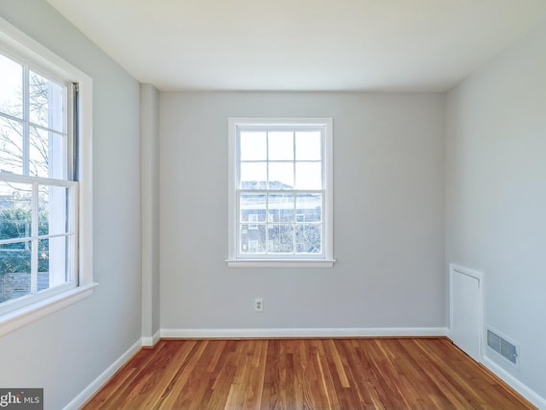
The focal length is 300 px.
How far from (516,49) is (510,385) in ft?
8.13

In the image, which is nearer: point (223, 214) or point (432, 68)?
point (432, 68)

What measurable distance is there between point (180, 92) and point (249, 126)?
786mm

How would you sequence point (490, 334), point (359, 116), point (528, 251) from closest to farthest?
point (528, 251) < point (490, 334) < point (359, 116)

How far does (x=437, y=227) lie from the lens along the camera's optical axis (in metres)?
3.12

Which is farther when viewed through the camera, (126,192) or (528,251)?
(126,192)

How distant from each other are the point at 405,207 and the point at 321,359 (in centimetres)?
170

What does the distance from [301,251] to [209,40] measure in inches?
82.5

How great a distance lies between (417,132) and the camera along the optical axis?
10.2ft

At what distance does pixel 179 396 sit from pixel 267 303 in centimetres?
118

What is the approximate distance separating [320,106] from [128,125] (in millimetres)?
1854

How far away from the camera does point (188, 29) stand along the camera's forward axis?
2.08m

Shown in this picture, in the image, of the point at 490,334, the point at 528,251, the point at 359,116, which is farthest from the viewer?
the point at 359,116

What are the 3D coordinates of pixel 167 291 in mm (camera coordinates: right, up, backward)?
(-1087, -893, -3185)

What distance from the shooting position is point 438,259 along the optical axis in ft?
10.2

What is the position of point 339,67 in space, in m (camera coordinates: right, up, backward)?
(0.57, 1.18, -2.58)

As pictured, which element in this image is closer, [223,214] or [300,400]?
[300,400]

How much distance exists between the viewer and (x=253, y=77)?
9.23 ft

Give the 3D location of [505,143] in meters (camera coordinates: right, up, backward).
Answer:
(1.80, 0.47, -2.28)

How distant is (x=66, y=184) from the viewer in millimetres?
2060

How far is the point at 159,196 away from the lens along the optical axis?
3.19m

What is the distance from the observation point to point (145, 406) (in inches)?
82.5

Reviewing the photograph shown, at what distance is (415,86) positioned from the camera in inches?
117
